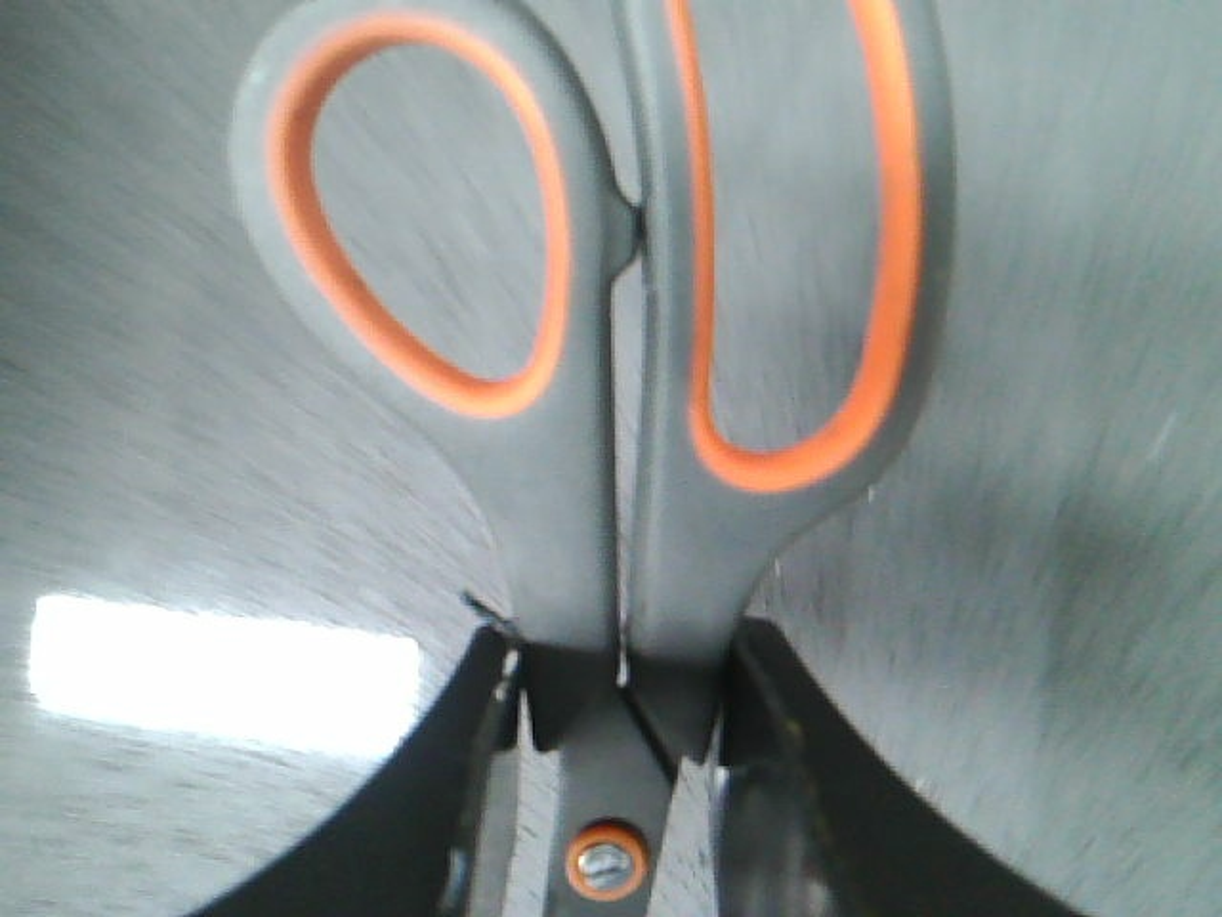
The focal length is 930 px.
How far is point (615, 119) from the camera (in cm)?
27.3
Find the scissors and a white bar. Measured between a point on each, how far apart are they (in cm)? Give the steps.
Scissors: pixel (694, 682), depth: about 10.3 cm
White bar: pixel (298, 686), depth: about 26.2 cm
Gap in the image plane: about 10.6 cm
Depth gap = 26.2 - 10.3 = 15.9 cm
Straight-line distance = sqrt(gap in the image plane^2 + depth gap^2) = sqrt(10.6^2 + 15.9^2) = 19.1 cm
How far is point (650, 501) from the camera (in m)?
0.104
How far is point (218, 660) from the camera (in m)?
0.261
